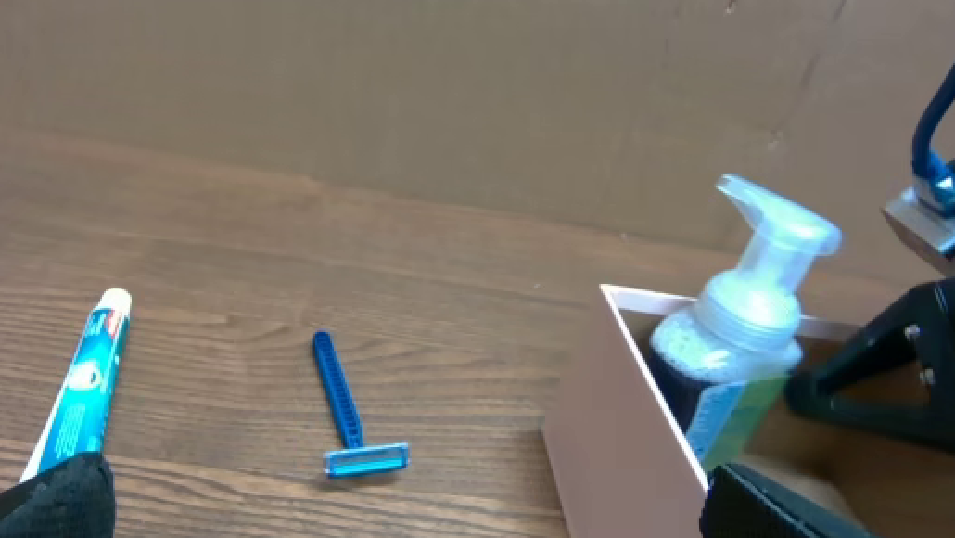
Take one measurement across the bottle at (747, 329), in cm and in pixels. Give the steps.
Physical size ≈ 6.1 cm
Endpoints: (689, 304), (802, 353)
Size in pixels = √((802 − 689)² + (353 − 304)²) = 123 px
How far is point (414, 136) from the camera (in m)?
0.591
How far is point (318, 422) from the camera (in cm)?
33.1
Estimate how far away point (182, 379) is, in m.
0.339
